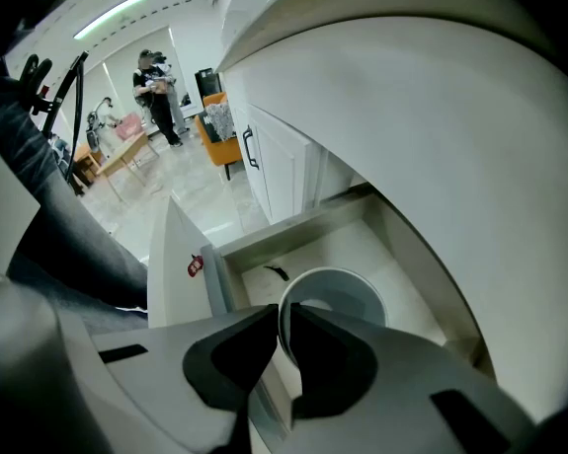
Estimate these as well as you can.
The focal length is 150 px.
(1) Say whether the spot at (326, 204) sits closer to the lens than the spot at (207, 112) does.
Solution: yep
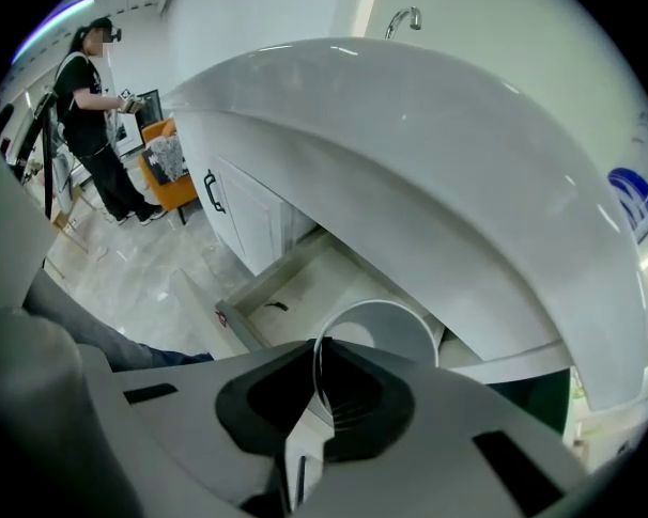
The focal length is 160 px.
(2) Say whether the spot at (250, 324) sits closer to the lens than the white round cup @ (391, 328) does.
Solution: nope
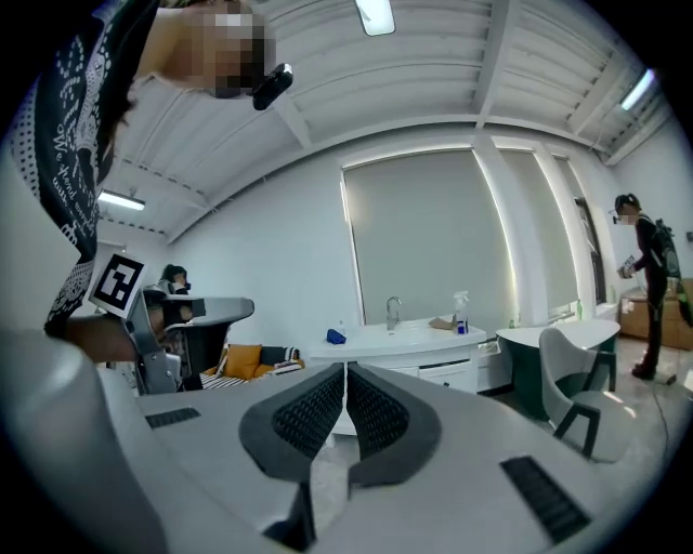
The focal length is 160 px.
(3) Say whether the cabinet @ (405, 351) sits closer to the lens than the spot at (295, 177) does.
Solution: yep
